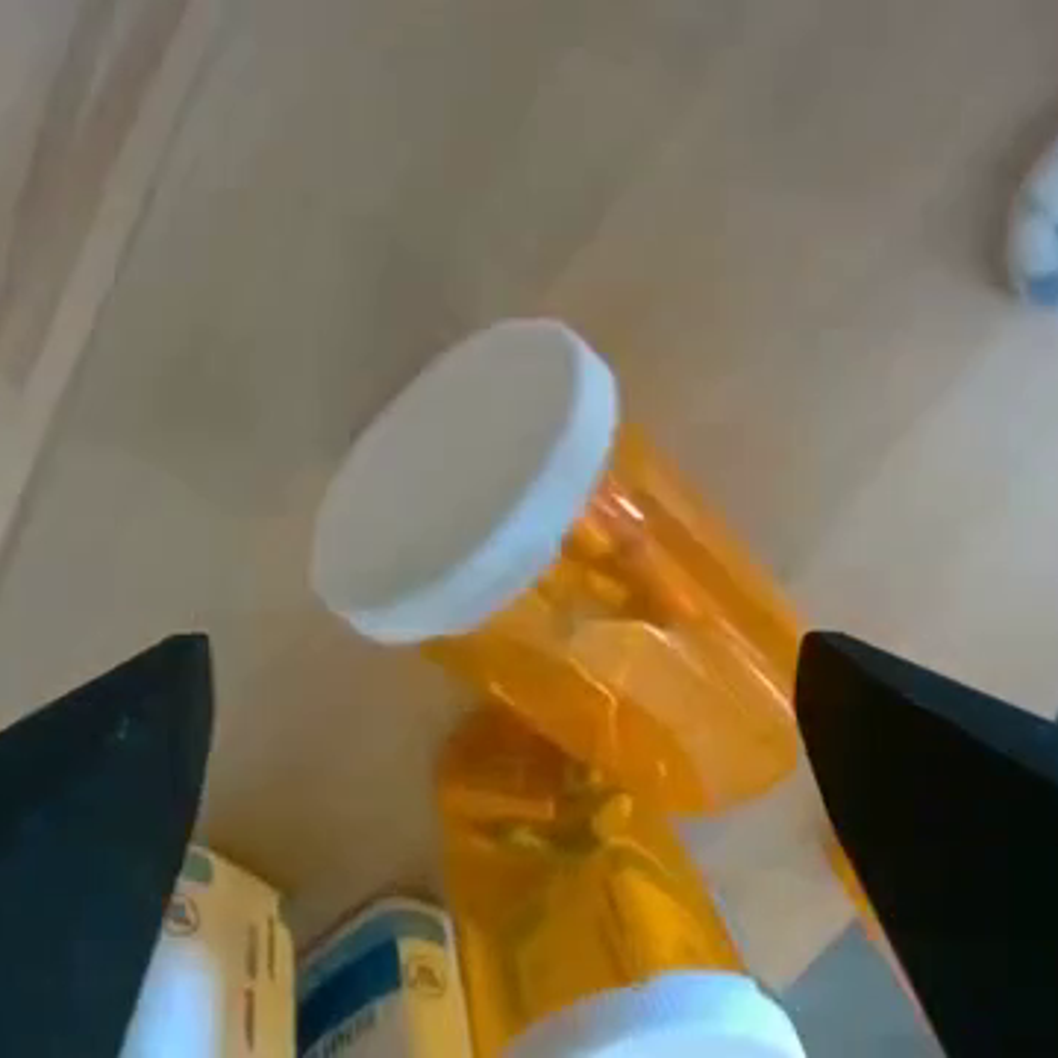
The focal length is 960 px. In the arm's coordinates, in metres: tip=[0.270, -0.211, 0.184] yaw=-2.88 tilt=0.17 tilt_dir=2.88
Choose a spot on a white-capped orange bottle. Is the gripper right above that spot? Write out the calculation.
White-capped orange bottle: at (630, 645)
Spot straight below the gripper: (458, 505)
Gap right in the picture ≈ 0.022 m
Gap up in the picture ≈ -0.012 m
Picture right, in the arm's axes = (cos(yaw), sin(yaw)) = (cos(-2.88), sin(-2.88)) = (-0.966, -0.259)
Picture up, in the arm's axes = (-sin(yaw), cos(yaw)) = (0.259, -0.966)
Move = gap right × picture right + gap up × picture up = 0.022 × (-0.966, -0.259) + (-0.012) × (0.259, -0.966) = (-0.024, 0.006) m
New position = tip + move = (0.270, -0.211) + (-0.024, 0.006) = (0.246, -0.205) m
Distance to move = √((-0.024)² + 0.006²) = 0.025 m
Lined up (within 0.02 m)? 0.025 ≥ 0.02, so no
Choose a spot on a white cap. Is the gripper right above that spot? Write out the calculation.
White cap: at (700, 1015)
Spot straight below the gripper: (458, 505)
Gap right in the picture ≈ 0.024 m
Gap up in the picture ≈ -0.050 m
Picture right, in the arm's axes = (cos(yaw), sin(yaw)) = (cos(-2.88), sin(-2.88)) = (-0.966, -0.259)
Picture up, in the arm's axes = (-sin(yaw), cos(yaw)) = (0.259, -0.966)
Move = gap right × picture right + gap up × picture up = 0.024 × (-0.966, -0.259) + (-0.050) × (0.259, -0.966) = (-0.036, 0.042) m
New position = tip + move = (0.270, -0.211) + (-0.036, 0.042) = (0.234, -0.169) m
Distance to move = √((-0.036)² + 0.042²) = 0.055 m
Lined up (within 0.02 m)? 0.055 ≥ 0.02, so no
